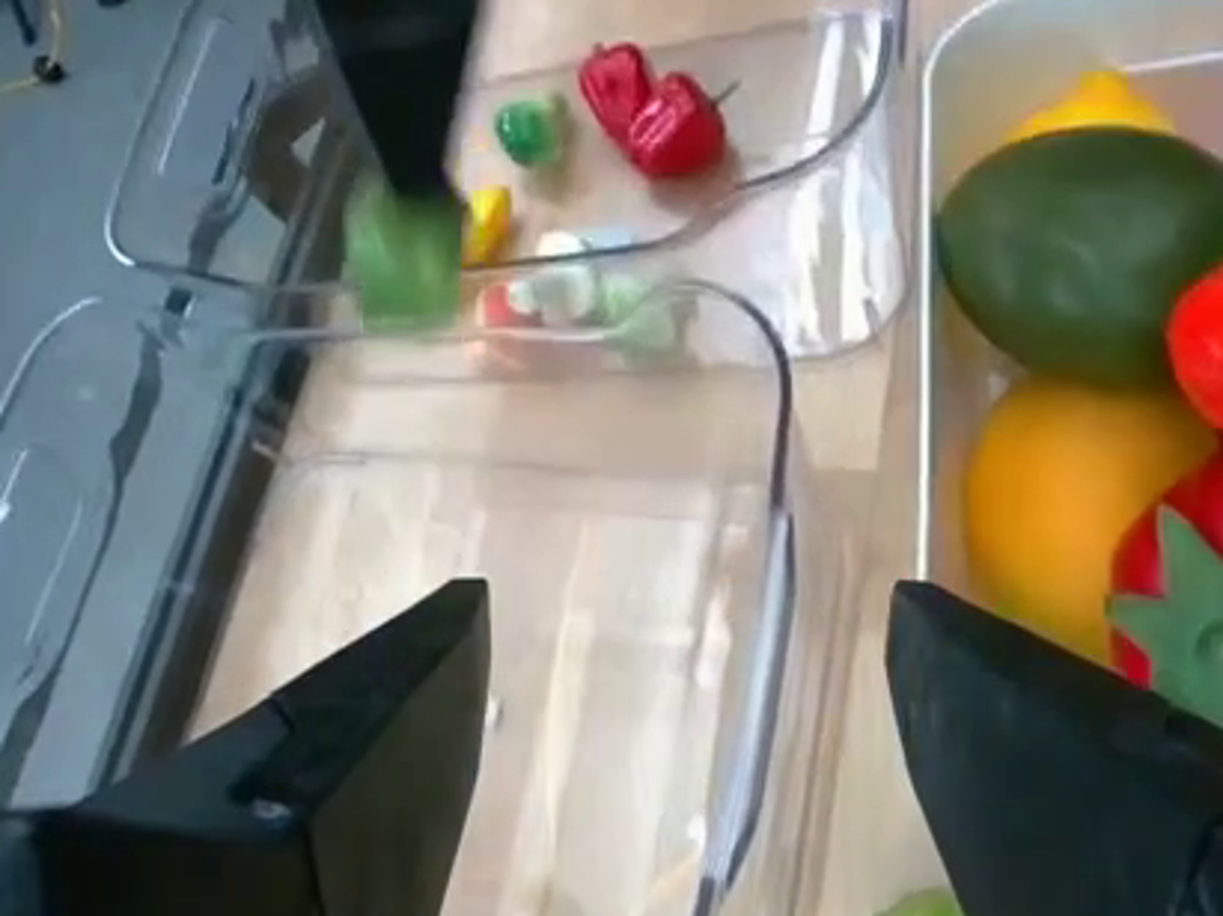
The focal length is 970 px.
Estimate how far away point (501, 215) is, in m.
0.377
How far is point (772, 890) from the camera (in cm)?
25.7
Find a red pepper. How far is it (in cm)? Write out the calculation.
Location: (614, 72)
Endpoints: (596, 116), (635, 46)
Size in pixels = √((635 − 596)² + (116 − 46)²) = 80 px
Real size ≈ 2.9 cm
Depth = focal length × real size ÷ size in pixels = 970 × 2.9 ÷ 80 = 35.2 cm
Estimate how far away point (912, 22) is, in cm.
34.6
